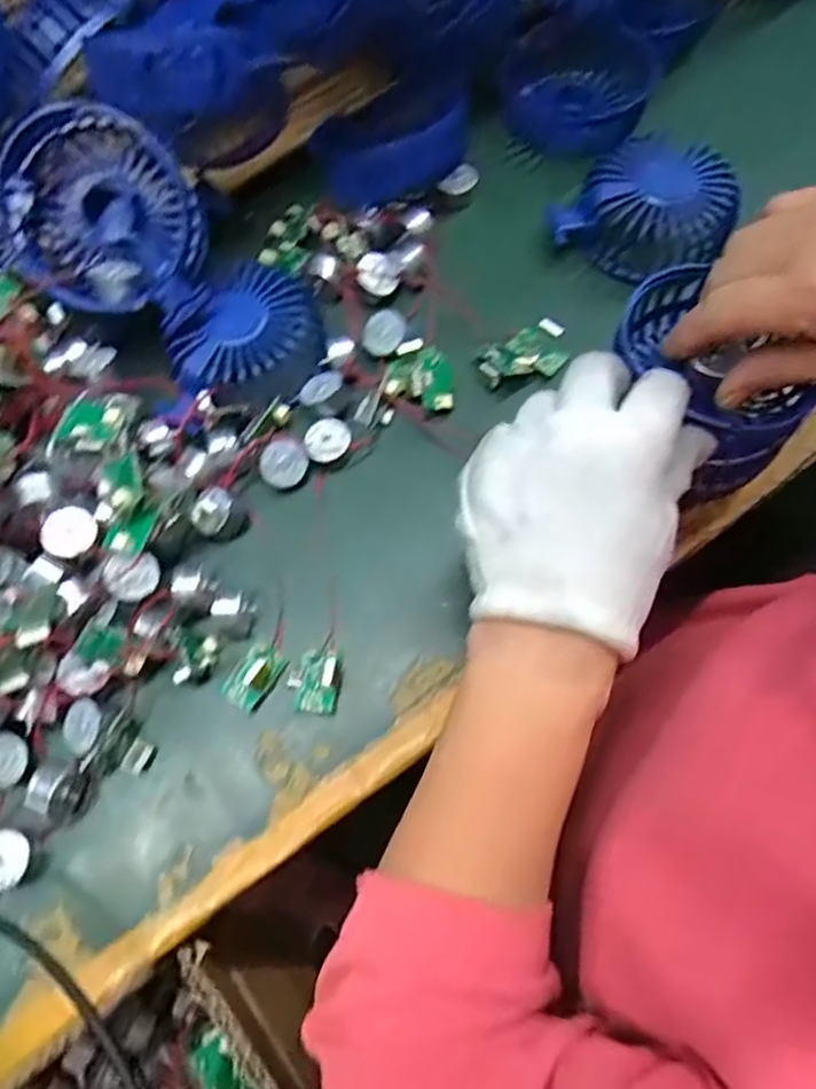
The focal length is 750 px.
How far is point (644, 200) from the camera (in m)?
0.394
